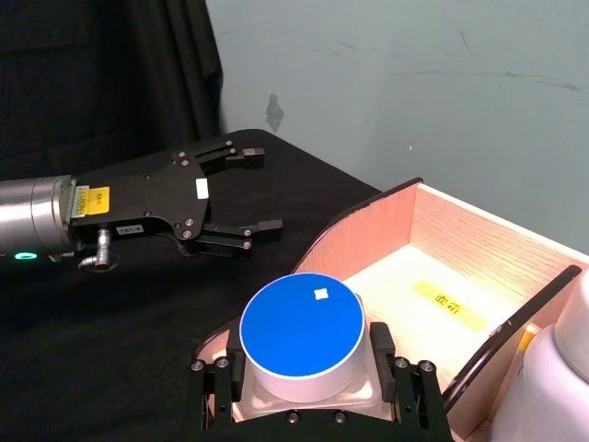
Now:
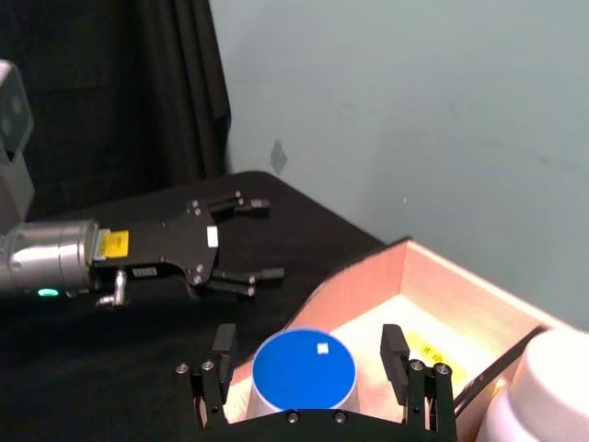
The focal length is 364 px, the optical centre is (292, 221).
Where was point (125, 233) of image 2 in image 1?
[106, 189]
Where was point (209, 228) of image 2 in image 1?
[198, 180]
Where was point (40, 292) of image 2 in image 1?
[17, 256]
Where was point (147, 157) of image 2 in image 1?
[137, 120]
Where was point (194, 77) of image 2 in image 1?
[180, 30]
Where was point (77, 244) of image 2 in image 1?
[51, 201]
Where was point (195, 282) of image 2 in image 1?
[185, 236]
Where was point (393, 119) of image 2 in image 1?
[397, 57]
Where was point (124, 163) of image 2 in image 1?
[113, 127]
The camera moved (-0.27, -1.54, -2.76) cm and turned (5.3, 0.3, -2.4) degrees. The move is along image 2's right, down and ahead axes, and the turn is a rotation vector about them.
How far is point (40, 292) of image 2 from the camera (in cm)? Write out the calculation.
Match in image 1: (17, 256)
Lens distortion: small
Without the rotation = (17, 256) rotated by (-5.3, -0.3, 2.4) degrees = (9, 279)
Parallax in x = 9 - 40 = -31 px
Pixels from centre = 9 - 292 = -283 px
Depth = (focal length × move right - pixels from centre × move ahead) / parallax = (364 × (-0.27) - (-283) × (-2.76)) / (-31) = (-98.28 - 781.08) / (-31) = -879.36 / (-31) = 28.4 cm
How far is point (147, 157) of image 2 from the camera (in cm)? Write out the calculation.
Match in image 1: (137, 120)
Lens distortion: small
Without the rotation = (137, 120) rotated by (-5.3, -0.3, 2.4) degrees = (142, 149)
Parallax in y = 149 - 157 = -8 px, too small to triangulate
Depth by eye ≈ 88.9 cm
